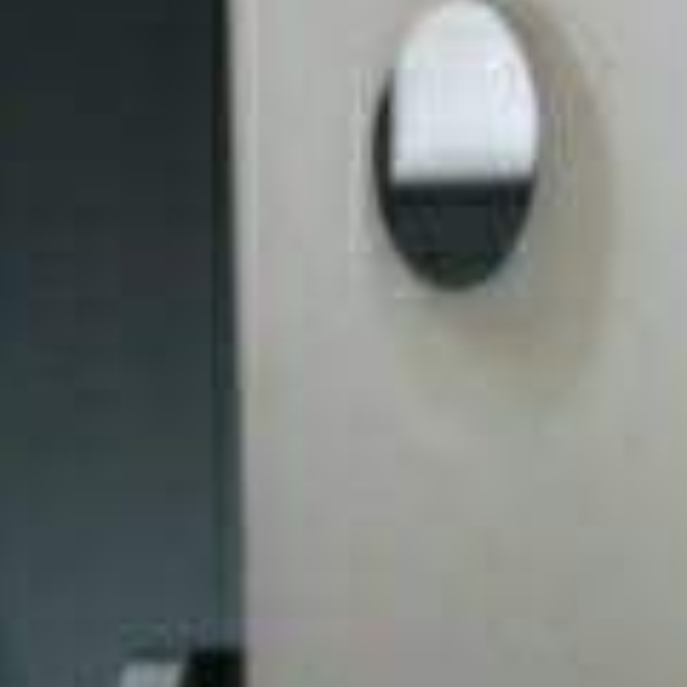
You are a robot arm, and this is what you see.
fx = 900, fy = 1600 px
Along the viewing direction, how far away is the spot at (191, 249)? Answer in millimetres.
228 mm.

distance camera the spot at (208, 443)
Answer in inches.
9.1 in.

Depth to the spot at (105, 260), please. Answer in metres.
0.230 m.

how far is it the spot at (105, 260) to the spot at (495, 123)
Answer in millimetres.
101 mm.

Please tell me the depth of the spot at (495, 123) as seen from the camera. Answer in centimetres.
19.0 cm.

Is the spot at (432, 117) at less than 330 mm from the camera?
Yes.

